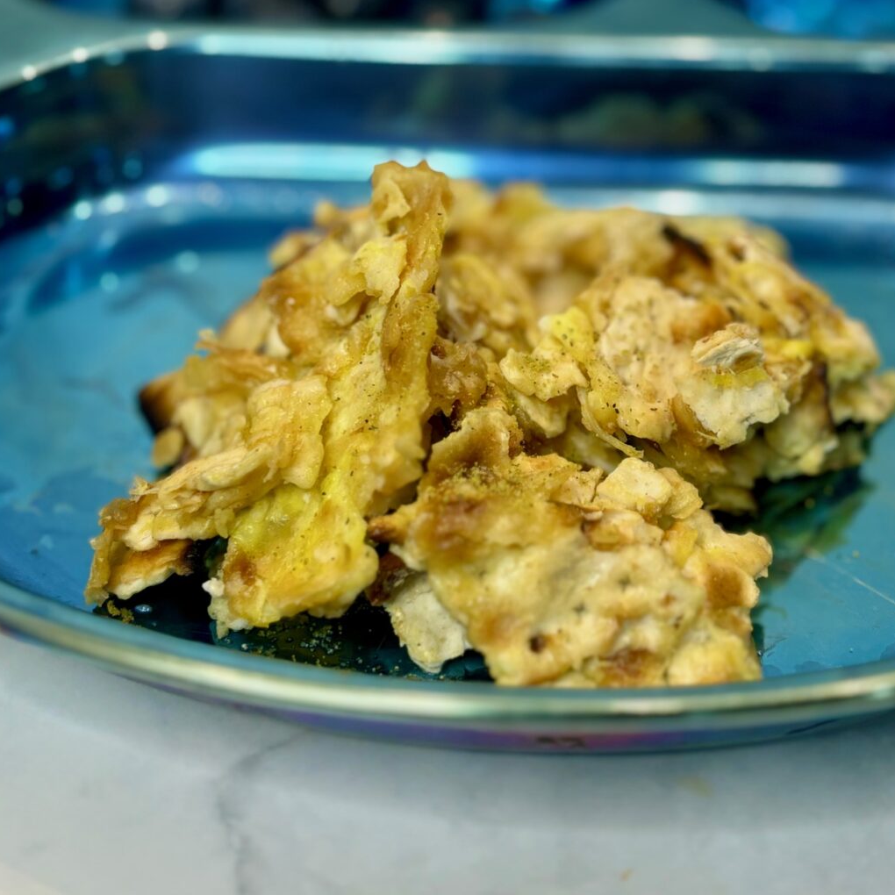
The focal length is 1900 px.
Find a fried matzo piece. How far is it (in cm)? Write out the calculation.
Position in the image: (302, 423)
Opposite edges: (213, 612), (444, 177)
Size in pixels = √((444 - 213)² + (612 - 177)²) = 493 px
Physical size ≈ 6.2 cm
Depth = focal length × physical size / size in pixels = 1900 × 6.2 / 493 = 23.9 cm
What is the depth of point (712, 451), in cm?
24.9
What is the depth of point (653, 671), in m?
0.22
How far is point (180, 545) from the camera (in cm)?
24.1
